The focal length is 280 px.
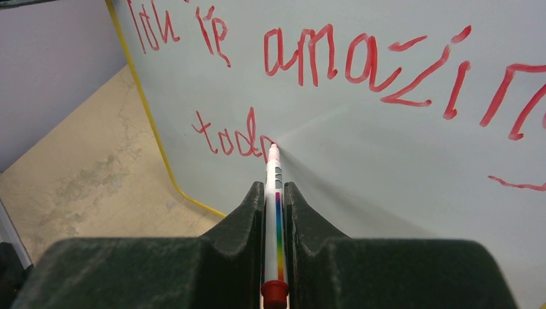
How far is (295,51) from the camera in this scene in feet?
0.533

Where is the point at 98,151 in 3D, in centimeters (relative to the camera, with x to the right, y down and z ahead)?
(-29.7, -1.1, 45.9)

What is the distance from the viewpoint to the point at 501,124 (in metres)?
0.128

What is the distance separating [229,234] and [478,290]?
0.064 meters

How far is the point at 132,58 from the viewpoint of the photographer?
0.248 metres

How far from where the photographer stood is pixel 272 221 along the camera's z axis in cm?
11.9

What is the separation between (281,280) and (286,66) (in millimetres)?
124

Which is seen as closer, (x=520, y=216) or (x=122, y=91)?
(x=520, y=216)

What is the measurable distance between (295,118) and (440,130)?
0.086m

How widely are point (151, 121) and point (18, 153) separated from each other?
0.422 m

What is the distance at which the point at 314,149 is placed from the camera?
19.7 centimetres

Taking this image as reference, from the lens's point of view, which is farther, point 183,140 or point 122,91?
point 122,91

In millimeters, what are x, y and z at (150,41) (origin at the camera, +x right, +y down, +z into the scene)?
(-103, -94, 224)

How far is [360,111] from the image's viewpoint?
0.161 metres

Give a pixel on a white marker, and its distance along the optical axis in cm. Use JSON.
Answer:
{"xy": [274, 213], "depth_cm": 12.5}

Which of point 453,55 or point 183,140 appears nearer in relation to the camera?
point 453,55

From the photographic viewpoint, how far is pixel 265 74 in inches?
7.19

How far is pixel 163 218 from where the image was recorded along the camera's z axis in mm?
364

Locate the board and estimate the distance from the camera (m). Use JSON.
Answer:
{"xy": [386, 167], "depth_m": 0.174}
